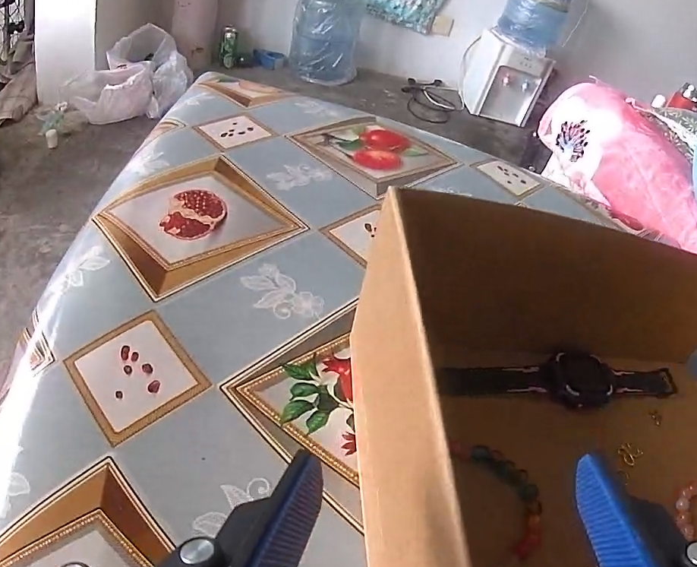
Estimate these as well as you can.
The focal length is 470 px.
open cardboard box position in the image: x=414, y=413
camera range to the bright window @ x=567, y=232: not visible
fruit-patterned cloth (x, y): x=178, y=306
